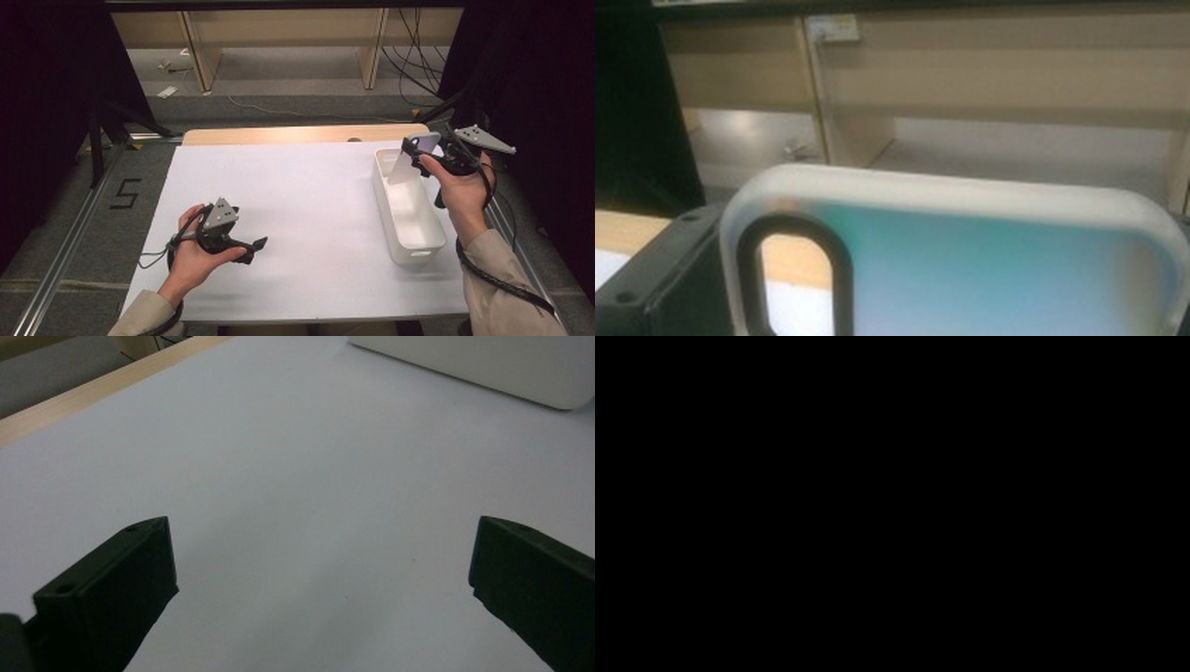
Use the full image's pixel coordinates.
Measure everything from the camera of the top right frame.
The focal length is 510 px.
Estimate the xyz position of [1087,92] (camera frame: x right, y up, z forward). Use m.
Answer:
(0.562, 0.216, 1.495)

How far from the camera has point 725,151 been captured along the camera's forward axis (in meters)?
2.468

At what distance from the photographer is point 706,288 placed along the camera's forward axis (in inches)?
3.21

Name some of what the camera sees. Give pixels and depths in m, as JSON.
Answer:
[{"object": "clamped phone case", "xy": [963, 325], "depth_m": 0.076}]

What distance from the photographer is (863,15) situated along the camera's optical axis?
1616mm

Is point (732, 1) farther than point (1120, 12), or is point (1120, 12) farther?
point (732, 1)

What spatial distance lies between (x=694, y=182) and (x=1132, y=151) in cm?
163.4

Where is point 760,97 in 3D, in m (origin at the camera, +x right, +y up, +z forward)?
(-0.486, 0.258, 1.890)

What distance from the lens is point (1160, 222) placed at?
0.229ft

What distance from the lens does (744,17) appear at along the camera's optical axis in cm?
170.4

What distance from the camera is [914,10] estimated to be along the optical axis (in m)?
1.564

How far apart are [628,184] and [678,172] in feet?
0.592

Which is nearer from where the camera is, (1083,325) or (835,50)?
(1083,325)

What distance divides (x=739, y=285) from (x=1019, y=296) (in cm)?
4.2

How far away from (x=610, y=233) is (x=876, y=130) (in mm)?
1636

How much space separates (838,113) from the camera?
1.825 metres

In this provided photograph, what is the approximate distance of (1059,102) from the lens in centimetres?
153.6

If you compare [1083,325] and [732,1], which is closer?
[1083,325]
